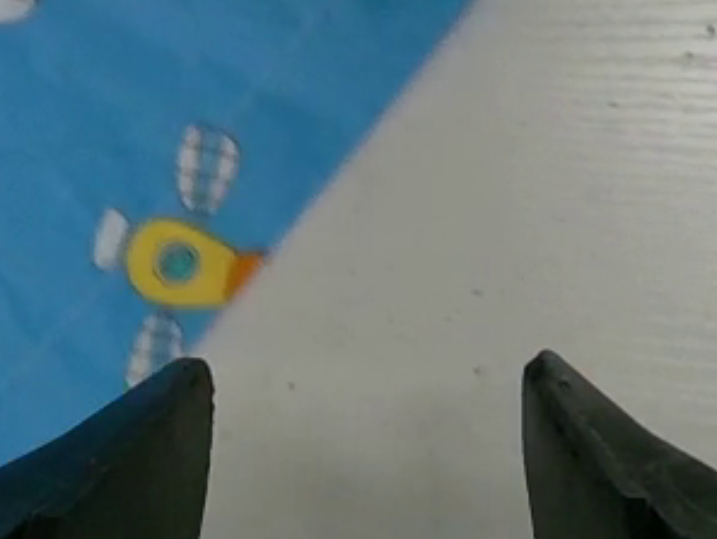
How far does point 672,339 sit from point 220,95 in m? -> 0.119
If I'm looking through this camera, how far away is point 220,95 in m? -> 0.230
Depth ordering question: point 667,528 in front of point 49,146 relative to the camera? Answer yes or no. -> yes
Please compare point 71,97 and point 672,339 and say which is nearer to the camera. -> point 672,339
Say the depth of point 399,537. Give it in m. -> 0.218
